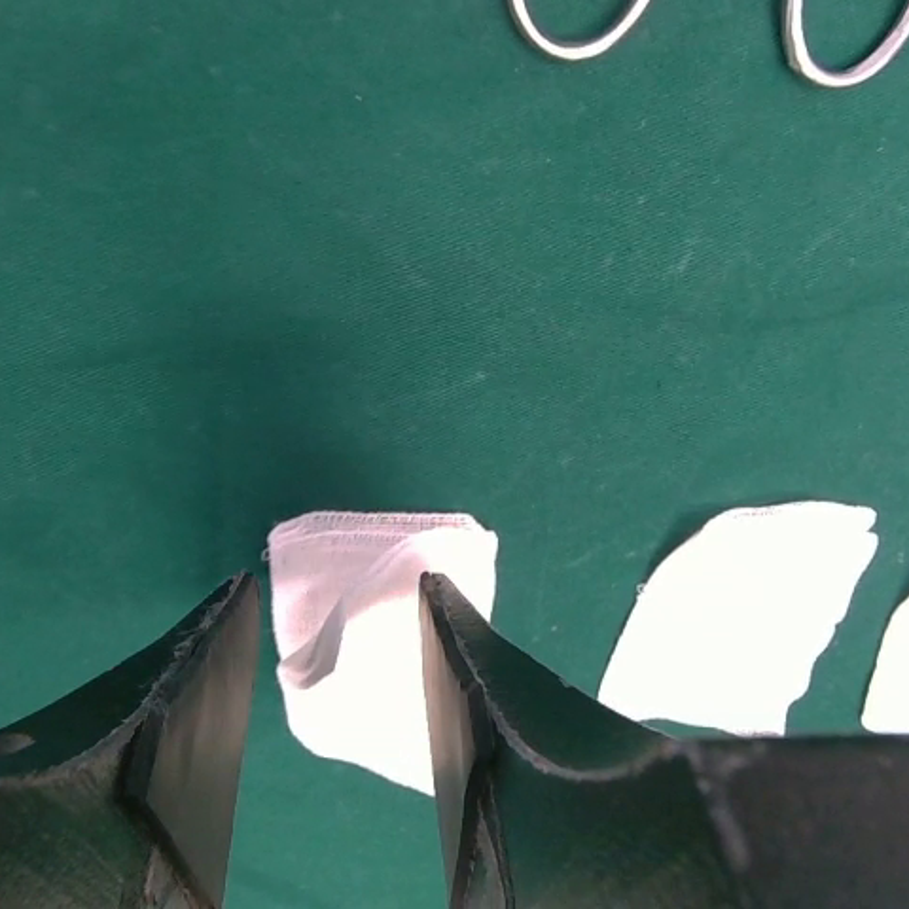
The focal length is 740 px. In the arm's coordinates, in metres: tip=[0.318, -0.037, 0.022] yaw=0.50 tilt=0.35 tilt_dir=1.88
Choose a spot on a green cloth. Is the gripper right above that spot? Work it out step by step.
Green cloth: pixel (139, 283)
Spot straight below the gripper: (339, 556)
Gap right in the image ≈ -0.033 m
Gap up in the image ≈ 0.058 m
Image right, in the arm's axes = (cos(yaw), sin(yaw)) = (cos(0.50), sin(0.50)) = (0.878, 0.479)
Image up, in the arm's axes = (-sin(yaw), cos(yaw)) = (-0.479, 0.878)
Move = gap right * image right + gap up * image up = -0.033 * (0.878, 0.479) + 0.058 * (-0.479, 0.878) = (-0.057, 0.035) m
Target = tip + move = (0.318, -0.037) + (-0.057, 0.035) = (0.261, -0.002) m
Length of the move = sqrt((-0.057)^2 + 0.035^2) = 0.067 m
Lined up (within 0.02 m)? 0.067 >= 0.02, so no
